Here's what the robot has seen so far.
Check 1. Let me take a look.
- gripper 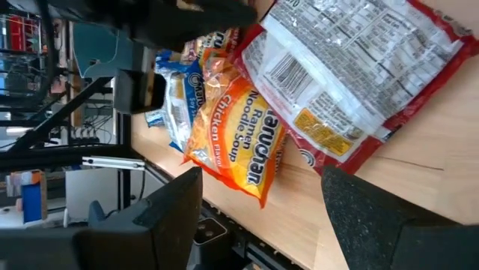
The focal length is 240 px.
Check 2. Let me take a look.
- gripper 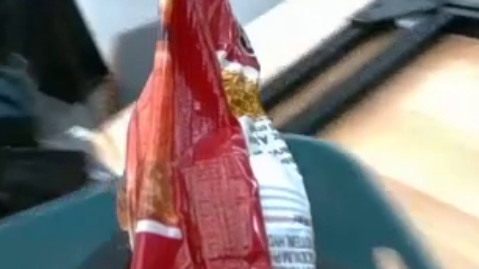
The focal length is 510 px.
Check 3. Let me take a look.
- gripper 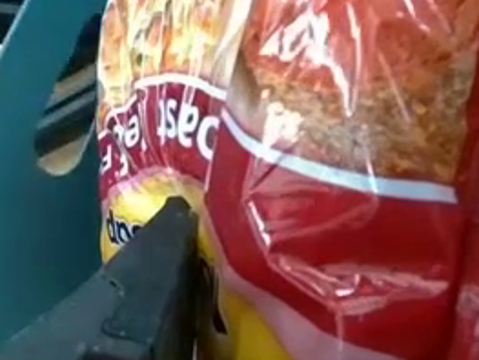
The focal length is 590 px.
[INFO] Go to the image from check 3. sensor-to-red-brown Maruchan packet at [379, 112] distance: 69 mm
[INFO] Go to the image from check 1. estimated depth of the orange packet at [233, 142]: 224 mm
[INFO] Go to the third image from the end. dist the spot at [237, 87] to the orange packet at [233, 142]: 51 mm
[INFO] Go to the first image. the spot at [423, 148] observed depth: 147 mm
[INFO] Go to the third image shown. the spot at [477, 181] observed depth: 68 mm
